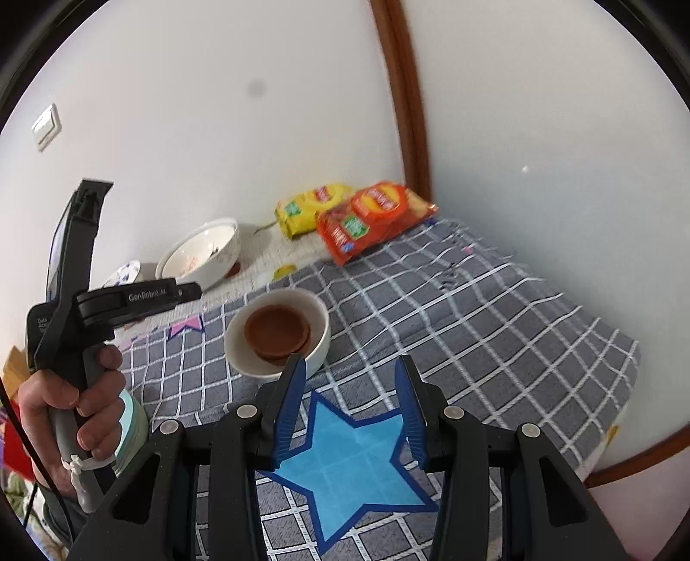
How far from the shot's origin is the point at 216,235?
0.520m

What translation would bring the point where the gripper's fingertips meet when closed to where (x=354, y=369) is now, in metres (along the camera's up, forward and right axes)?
(-0.045, 0.154, 0.004)

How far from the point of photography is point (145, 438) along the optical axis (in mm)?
238

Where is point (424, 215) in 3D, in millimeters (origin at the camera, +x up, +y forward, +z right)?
(137, 435, 129)

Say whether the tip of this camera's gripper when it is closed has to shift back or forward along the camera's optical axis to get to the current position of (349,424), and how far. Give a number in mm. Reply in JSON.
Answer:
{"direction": "forward", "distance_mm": 114}

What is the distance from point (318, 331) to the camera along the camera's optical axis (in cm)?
28.8

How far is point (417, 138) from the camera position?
1.820 ft

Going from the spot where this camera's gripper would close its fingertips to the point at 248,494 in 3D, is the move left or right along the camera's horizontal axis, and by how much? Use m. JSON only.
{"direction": "left", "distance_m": 0.025}

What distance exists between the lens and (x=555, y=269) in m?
0.379

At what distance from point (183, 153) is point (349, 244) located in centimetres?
41.2

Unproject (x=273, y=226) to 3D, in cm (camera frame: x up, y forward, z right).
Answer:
(15.5, 57.5, -17.6)

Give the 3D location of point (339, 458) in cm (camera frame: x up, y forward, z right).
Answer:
(-15.7, 22.0, -1.1)

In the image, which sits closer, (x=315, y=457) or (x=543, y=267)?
(x=315, y=457)

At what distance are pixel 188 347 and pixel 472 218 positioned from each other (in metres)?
0.623

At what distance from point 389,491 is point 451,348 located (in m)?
0.167

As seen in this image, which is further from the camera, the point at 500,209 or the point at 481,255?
the point at 500,209

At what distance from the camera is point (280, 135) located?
0.488 meters

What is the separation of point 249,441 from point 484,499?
6.5 cm

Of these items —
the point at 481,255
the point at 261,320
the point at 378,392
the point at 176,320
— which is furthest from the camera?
the point at 176,320

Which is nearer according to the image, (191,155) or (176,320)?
(176,320)

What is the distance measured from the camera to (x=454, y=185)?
0.552m

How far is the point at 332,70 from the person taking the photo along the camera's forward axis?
0.430m

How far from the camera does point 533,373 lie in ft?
0.749

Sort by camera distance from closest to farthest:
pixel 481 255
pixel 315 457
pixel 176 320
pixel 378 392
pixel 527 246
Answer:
pixel 315 457 < pixel 378 392 < pixel 481 255 < pixel 176 320 < pixel 527 246

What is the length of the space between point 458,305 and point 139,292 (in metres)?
0.327

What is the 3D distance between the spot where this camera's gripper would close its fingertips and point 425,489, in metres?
0.159

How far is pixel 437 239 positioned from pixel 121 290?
0.434m
